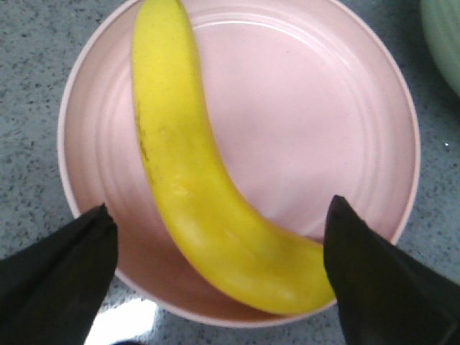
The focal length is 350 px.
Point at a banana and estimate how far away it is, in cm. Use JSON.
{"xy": [261, 264], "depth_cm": 15.4}
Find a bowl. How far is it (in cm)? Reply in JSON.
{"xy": [313, 118], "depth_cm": 22.6}
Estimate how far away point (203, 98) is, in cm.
18.7
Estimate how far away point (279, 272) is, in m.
0.154
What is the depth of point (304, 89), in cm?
22.9
